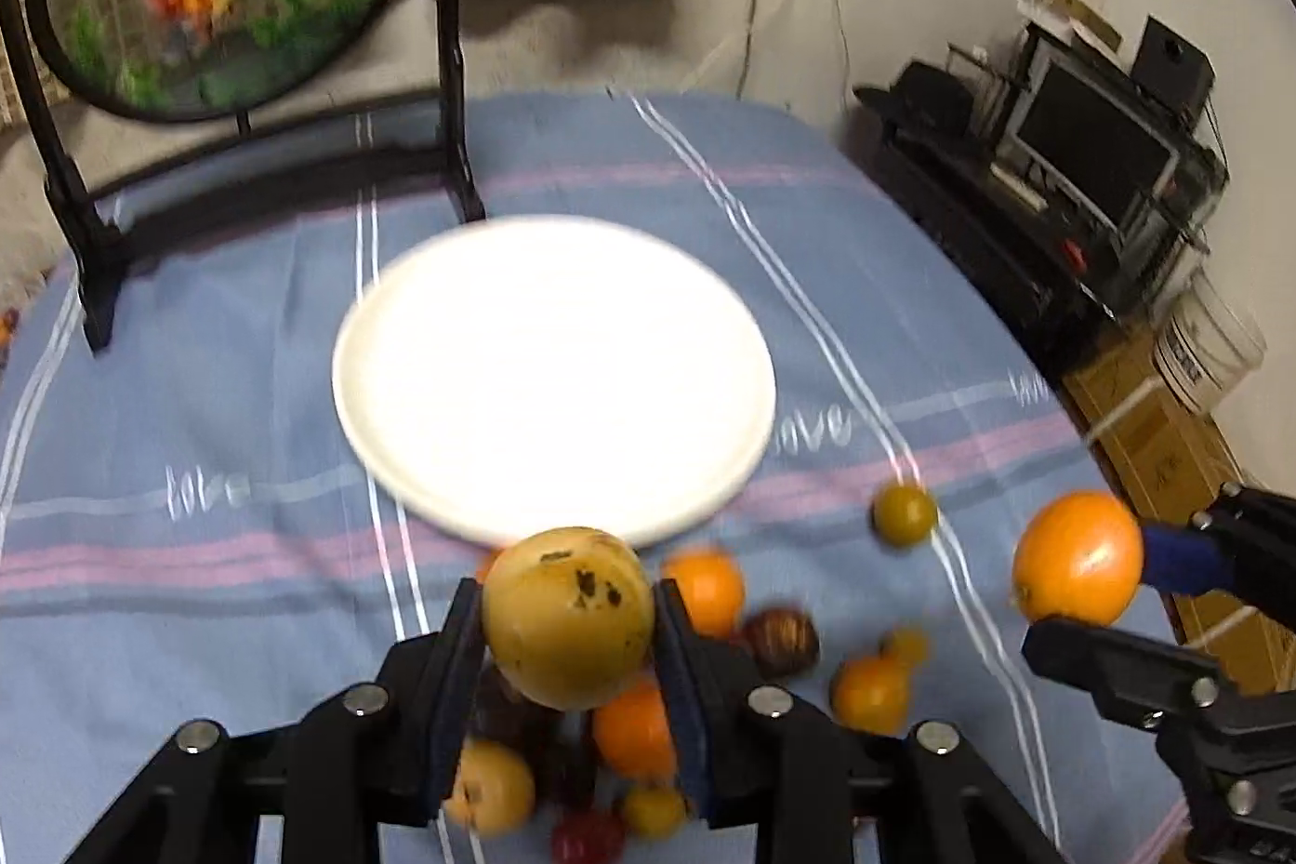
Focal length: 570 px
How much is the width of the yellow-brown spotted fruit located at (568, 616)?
approx. 1.3 inches
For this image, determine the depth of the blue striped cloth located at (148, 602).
approx. 9.6 inches
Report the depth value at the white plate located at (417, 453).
approx. 11.8 inches
